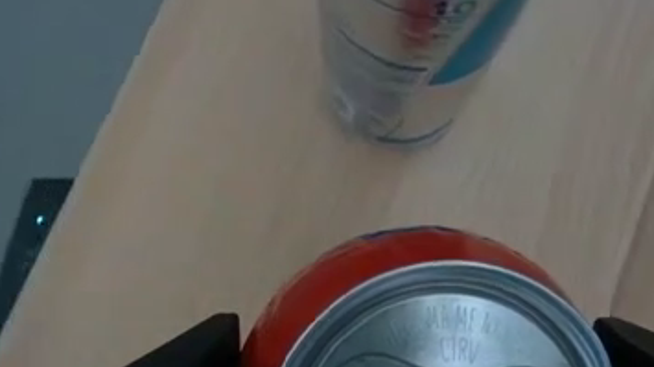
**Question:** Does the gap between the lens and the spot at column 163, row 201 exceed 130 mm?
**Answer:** Yes

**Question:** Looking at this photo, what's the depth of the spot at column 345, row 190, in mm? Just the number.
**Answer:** 215

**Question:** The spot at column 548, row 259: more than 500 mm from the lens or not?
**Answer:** No

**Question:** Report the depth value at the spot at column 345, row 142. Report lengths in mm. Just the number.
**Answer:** 220

